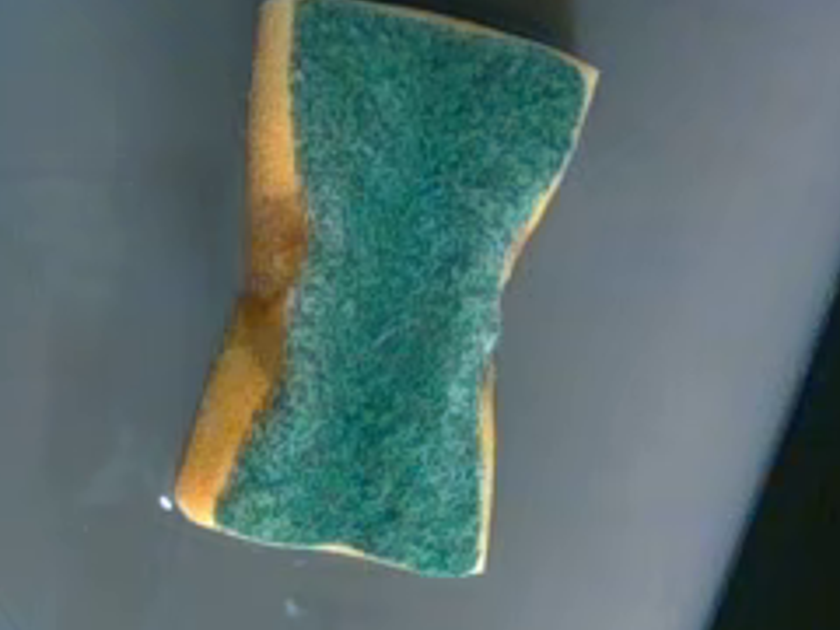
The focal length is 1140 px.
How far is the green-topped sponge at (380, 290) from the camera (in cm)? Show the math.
Actual size ≈ 8.8 cm
Endpoints: (330, 550), (435, 14)
Size in the image = √((435 − 330)² + (550 − 14)²) = 546 px
Distance = focal length × actual size / size in the image = 1140 × 8.8 / 546 = 18.4 cm
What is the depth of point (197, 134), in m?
0.20
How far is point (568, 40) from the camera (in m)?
0.20
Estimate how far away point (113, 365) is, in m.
0.21
